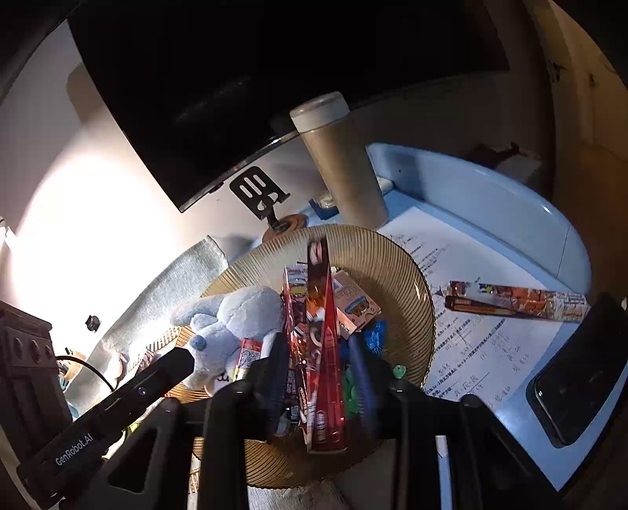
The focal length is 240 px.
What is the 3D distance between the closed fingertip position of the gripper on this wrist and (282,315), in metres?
0.108

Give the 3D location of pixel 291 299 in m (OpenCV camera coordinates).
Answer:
(-0.024, 0.020, 0.225)

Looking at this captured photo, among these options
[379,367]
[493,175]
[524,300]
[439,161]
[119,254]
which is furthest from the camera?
[119,254]

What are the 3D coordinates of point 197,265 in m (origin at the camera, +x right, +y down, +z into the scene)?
(-0.218, -0.023, 0.405)

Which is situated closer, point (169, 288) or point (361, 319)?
point (361, 319)

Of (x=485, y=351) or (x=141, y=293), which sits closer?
(x=485, y=351)

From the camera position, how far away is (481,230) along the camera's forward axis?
259mm

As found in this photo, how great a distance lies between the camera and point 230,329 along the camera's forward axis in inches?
8.61

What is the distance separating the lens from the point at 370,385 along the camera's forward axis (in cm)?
8.0

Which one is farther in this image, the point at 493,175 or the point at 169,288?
the point at 169,288

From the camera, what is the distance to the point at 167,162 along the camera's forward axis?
252mm

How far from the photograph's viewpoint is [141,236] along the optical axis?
0.374 m

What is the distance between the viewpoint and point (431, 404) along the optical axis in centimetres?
6.5

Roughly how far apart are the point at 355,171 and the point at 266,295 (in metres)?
0.187

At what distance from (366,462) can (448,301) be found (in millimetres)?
170

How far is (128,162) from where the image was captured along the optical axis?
11.56 inches

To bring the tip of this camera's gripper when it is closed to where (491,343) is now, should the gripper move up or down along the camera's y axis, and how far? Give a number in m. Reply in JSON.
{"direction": "down", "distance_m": 0.023}

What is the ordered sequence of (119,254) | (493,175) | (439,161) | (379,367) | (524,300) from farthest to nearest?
1. (119,254)
2. (439,161)
3. (493,175)
4. (524,300)
5. (379,367)

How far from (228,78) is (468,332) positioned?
40.5cm

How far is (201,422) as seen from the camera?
0.209ft

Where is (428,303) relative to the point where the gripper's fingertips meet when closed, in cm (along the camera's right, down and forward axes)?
(8.0, -1.8, 3.3)

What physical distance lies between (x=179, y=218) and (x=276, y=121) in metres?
0.255

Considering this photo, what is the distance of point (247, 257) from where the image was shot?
0.307m

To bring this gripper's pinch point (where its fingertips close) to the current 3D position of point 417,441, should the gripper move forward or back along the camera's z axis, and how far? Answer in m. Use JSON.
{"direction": "back", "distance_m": 0.079}

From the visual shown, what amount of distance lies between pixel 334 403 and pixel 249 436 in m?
0.044

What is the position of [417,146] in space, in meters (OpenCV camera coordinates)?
(0.248, -0.324, 0.496)

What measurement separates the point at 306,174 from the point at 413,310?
368mm
